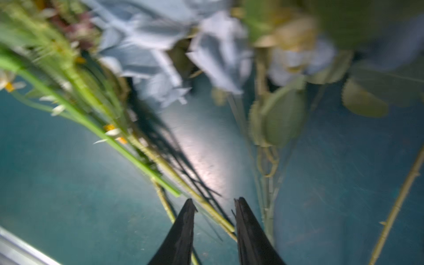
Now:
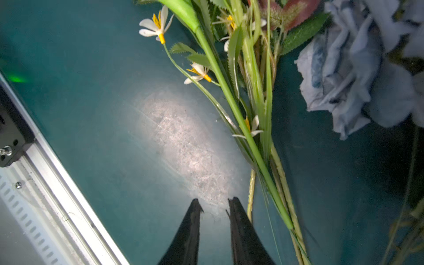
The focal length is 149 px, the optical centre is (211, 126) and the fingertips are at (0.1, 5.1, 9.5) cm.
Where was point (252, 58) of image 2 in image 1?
[80, 74]
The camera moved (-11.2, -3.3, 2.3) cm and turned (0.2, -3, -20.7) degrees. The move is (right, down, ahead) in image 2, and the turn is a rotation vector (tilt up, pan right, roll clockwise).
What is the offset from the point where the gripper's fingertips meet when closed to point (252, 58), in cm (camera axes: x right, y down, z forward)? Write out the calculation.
In image 1: (80, 74)
Lens distortion: small
Corrected for the turn = (80, 74) rotated by (-0.2, 3, 20.7) degrees = (118, 37)
Parallax in x = 118 - 252 = -134 px
Pixels from centre = 118 - 211 = -93 px
Depth = (focal length * move right - pixels from centre * move ahead) / parallax = (149 * (-11.2) - (-93) * 2.3) / (-134) = (-1668.8 - (-213.9)) / (-134) = -1454.9 / (-134) = 10.9 cm
Right of the camera ≈ 3.0 cm
Down from the camera ≈ -4.7 cm
From the fingertips = (right, down, depth) - fingertips = (3.0, -4.7, 10.9) - (0.1, 5.1, 9.5) = (2.9, -9.8, 1.4) cm
Would closing now pinch that exact spot? no
